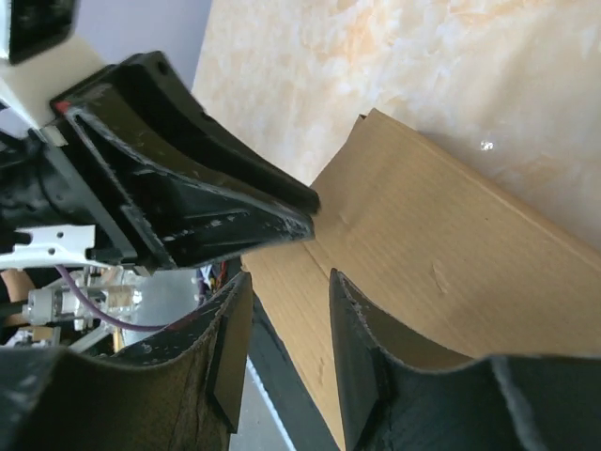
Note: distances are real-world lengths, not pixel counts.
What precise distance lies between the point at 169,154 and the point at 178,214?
3.7 cm

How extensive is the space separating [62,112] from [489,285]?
0.199 metres

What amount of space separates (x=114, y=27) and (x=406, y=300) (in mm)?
617

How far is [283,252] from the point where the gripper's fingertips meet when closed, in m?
0.091

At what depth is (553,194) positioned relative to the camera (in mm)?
192

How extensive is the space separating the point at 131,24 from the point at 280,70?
327 millimetres

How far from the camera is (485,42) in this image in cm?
22.3

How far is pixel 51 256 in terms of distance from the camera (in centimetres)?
38.5

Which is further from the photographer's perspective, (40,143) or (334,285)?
(40,143)

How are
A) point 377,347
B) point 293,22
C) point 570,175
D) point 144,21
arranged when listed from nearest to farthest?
1. point 377,347
2. point 570,175
3. point 293,22
4. point 144,21

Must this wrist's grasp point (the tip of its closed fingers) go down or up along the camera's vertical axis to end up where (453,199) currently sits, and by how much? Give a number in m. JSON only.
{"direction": "up", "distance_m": 0.034}

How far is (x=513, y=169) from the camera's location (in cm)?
20.8

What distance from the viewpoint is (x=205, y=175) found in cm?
18.1

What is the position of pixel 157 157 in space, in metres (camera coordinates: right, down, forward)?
(-0.066, -0.033, 0.169)

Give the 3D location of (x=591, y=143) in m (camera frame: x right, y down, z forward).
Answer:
(0.143, -0.042, 0.179)

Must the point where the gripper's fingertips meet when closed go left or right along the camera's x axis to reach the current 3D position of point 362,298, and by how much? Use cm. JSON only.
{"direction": "right", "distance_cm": 2.3}

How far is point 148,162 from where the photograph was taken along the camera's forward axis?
0.166 m

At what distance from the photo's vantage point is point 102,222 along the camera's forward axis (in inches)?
7.30

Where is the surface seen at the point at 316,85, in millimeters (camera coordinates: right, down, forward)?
(16, -137, 351)

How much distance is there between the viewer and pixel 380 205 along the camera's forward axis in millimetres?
202

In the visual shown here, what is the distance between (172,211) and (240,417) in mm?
333

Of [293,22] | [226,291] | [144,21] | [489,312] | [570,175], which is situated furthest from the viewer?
[144,21]

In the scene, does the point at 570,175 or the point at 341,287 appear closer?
the point at 341,287

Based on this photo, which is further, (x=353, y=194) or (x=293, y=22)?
(x=293, y=22)

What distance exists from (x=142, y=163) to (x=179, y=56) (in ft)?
1.778

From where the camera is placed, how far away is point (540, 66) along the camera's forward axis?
19.8 cm

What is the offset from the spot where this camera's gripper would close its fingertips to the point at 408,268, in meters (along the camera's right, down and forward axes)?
(0.057, -0.001, 0.031)
